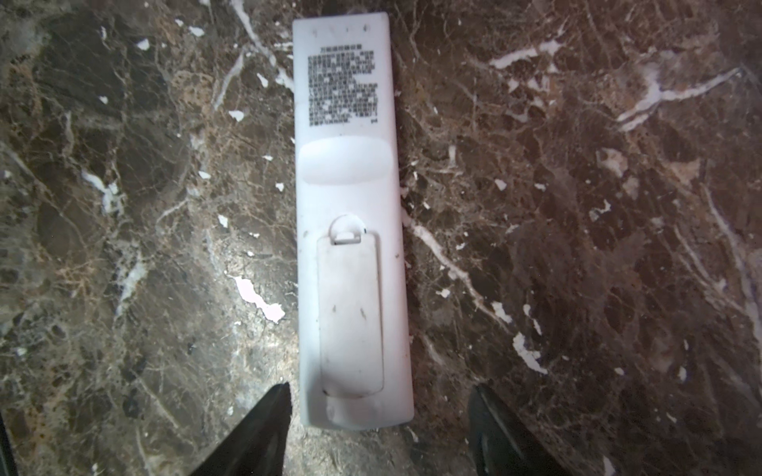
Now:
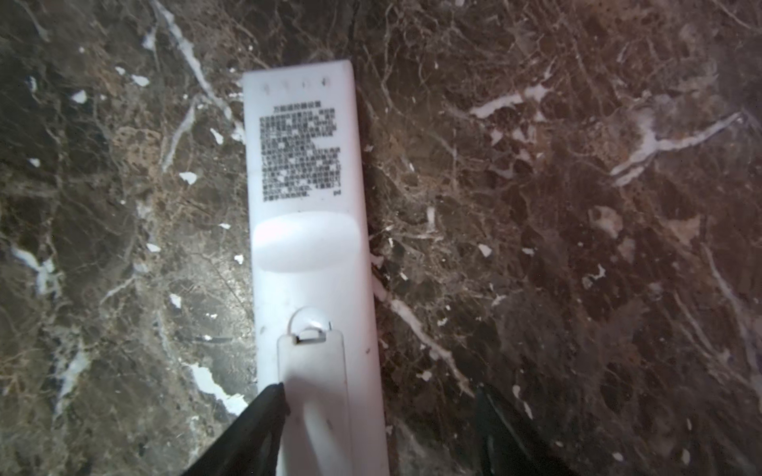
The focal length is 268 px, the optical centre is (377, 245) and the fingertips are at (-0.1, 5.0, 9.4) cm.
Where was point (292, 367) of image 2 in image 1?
[330, 263]
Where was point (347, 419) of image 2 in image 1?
[379, 310]
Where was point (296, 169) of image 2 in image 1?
[339, 99]
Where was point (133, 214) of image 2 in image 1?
[187, 146]
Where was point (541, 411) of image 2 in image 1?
[550, 328]
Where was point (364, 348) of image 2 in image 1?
[394, 253]
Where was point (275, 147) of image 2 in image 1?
[321, 81]
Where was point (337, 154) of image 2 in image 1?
[374, 89]
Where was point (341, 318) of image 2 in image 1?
[375, 225]
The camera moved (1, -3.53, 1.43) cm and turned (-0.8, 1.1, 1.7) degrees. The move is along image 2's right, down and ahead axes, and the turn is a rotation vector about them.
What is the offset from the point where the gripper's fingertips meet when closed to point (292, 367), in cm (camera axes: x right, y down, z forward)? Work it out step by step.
In image 1: (330, 263)
Lens distortion: small
Without the rotation = (330, 263) rotated by (0.8, -1.1, -1.7) degrees = (325, 261)
Shift in y = 261 - 367 = -106 px
Pixels from centre = 261 - 245 = 16 px
Depth = (focal length * move down - pixels from centre * move ahead) / shift = (268 * (-3.53) - 16 * 1.43) / (-106) = (-946.04 - 22.88) / (-106) = -968.92 / (-106) = 9.1 cm
Right of the camera ≈ -2.9 cm
Down from the camera ≈ 3.9 cm
From the fingertips = (right, down, depth) - fingertips = (-2.9, 3.9, 9.1) - (-0.1, 5.0, 9.4) = (-2.8, -1.1, -0.3) cm
Is that point where the fingertips would close? maybe
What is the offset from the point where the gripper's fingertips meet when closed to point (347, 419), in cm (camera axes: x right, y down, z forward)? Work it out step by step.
In image 1: (379, 310)
Lens distortion: small
Without the rotation = (379, 310) rotated by (0.8, -1.1, -1.7) degrees = (376, 306)
Shift in y = 306 - 419 = -113 px
Pixels from centre = 306 - 245 = 61 px
Depth = (focal length * move down - pixels from centre * move ahead) / shift = (268 * (-3.53) - 61 * 1.43) / (-113) = (-946.04 - 87.23) / (-113) = -1033.27 / (-113) = 9.1 cm
Right of the camera ≈ -1.0 cm
Down from the camera ≈ 5.5 cm
From the fingertips = (right, down, depth) - fingertips = (-1.0, 5.5, 9.1) - (-0.1, 5.0, 9.4) = (-0.9, 0.5, -0.3) cm
Is that point where the fingertips would close? yes
